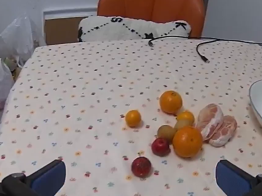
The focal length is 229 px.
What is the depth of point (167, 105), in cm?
37.2
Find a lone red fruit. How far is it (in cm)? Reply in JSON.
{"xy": [141, 167], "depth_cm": 27.6}
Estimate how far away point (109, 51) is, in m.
0.557
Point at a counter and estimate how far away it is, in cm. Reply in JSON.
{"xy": [82, 99], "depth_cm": 39.7}
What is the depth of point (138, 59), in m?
0.531
